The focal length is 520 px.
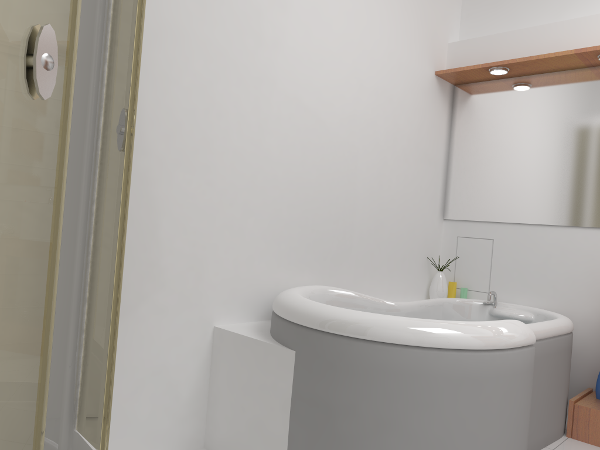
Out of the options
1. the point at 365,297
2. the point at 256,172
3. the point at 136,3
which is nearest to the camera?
the point at 136,3

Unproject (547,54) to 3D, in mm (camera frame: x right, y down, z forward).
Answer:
(1326, -912, 2783)

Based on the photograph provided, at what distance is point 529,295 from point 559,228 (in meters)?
0.42

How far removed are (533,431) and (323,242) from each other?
1250 millimetres

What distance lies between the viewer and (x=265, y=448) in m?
1.84

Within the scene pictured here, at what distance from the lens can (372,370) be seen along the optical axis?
5.25 ft

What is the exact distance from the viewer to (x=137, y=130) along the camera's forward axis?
179 cm

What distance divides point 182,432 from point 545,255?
220cm

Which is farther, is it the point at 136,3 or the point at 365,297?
the point at 365,297

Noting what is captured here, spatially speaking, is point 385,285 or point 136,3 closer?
point 136,3

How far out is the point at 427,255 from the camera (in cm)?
330

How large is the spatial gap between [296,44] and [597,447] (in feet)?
7.63

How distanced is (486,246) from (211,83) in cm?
205

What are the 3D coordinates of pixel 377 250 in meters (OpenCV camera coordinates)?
(0.43, 0.14, 2.89)

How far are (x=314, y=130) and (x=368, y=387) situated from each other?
128 cm

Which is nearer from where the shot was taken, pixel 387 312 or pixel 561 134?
pixel 387 312

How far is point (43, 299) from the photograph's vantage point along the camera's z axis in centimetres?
80

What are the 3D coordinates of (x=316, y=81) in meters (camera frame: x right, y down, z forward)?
(0.08, -0.67, 2.44)

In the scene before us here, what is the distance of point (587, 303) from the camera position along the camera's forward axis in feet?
9.27

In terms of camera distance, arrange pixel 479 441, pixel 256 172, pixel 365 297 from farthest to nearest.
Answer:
pixel 365 297 > pixel 256 172 > pixel 479 441

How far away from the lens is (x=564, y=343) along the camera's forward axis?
2.47 metres

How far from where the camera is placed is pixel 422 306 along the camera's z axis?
2.79 meters

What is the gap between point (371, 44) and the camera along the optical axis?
274 cm
